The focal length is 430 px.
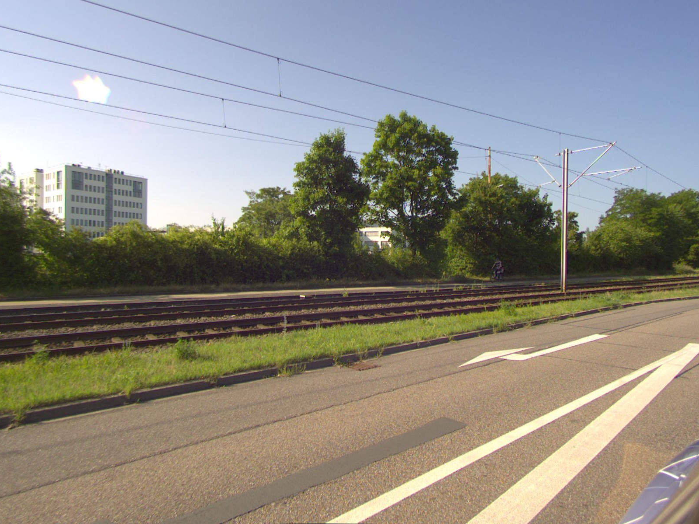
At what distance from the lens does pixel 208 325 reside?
33.1 ft

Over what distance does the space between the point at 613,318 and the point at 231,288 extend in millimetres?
15927

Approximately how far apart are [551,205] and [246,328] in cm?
3718

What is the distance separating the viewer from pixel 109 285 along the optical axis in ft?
60.7

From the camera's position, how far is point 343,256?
90.5ft

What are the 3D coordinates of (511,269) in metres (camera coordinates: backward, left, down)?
(-39.52, -14.40, 0.66)

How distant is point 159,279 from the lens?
2000cm

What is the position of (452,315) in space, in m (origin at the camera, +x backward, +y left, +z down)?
(-12.18, -2.82, 1.41)

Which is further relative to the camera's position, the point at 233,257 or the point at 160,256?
the point at 233,257

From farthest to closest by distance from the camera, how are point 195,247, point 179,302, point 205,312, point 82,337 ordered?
point 195,247 → point 179,302 → point 205,312 → point 82,337

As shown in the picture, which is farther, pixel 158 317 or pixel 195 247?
pixel 195 247

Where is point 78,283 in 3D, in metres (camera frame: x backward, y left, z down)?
(-18.04, 11.67, 0.89)

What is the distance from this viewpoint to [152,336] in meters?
9.02

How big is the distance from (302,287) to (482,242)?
19936 millimetres

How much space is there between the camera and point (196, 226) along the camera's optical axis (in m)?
23.0

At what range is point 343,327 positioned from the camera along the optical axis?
9219 mm

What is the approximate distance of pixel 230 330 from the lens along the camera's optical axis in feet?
29.0

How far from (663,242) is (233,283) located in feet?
211

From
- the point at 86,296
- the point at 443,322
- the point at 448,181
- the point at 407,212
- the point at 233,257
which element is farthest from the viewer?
the point at 407,212

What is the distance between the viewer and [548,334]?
9.44 metres

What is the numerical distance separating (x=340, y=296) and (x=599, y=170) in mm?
14618

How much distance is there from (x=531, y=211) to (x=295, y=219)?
24511 millimetres

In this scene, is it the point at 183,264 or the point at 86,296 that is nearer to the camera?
the point at 86,296
